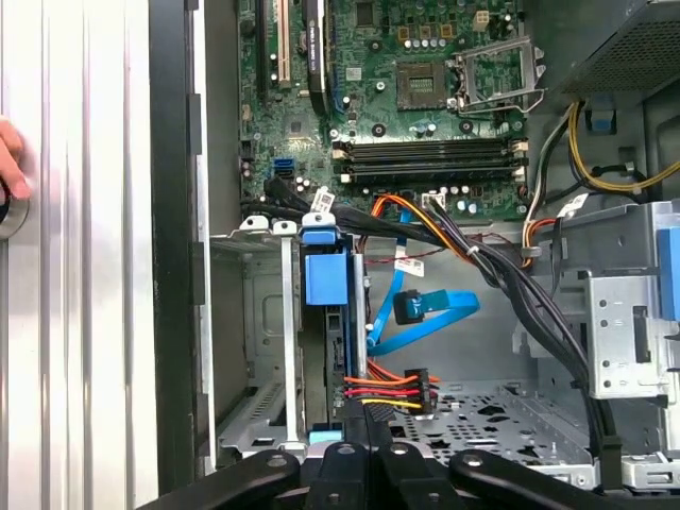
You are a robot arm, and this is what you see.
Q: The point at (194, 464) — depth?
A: 205mm
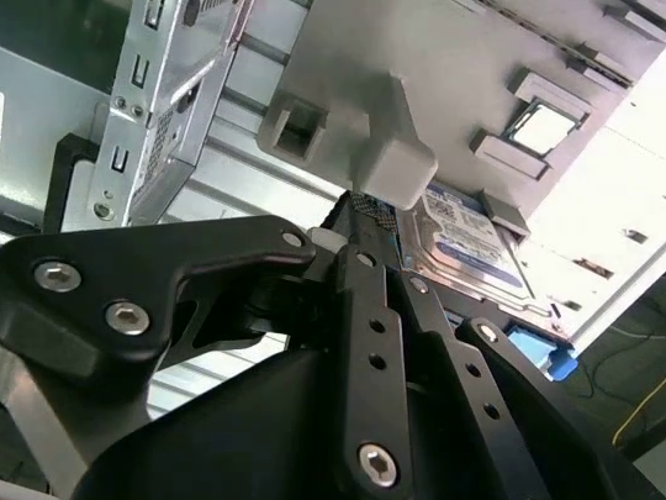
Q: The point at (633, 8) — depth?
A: 291mm
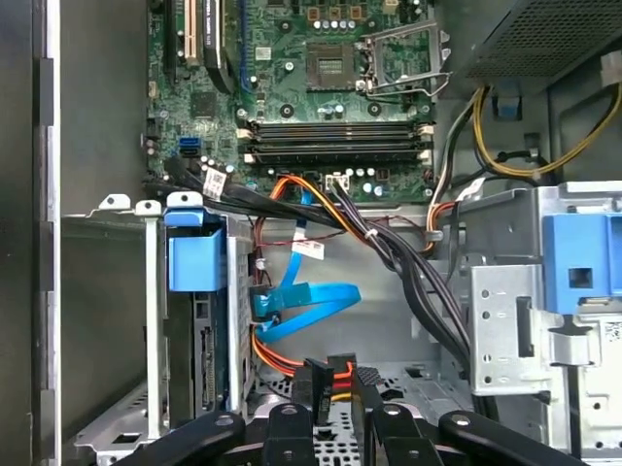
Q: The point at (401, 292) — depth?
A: 343mm
